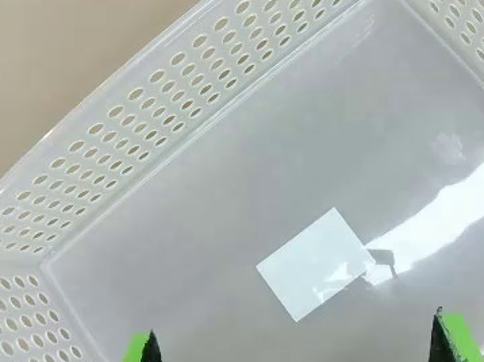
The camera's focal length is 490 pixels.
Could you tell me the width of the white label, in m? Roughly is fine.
0.03
